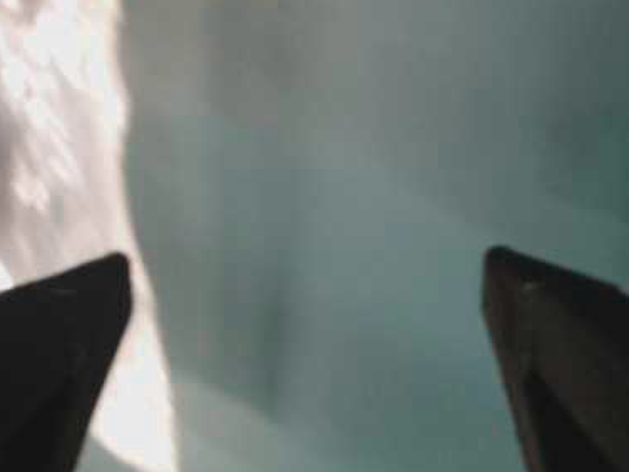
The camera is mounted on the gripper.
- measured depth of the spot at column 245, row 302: 0.24 m.
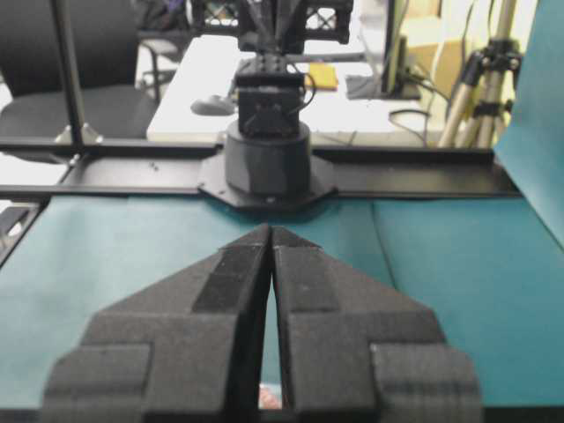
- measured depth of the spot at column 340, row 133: 1.10 m.
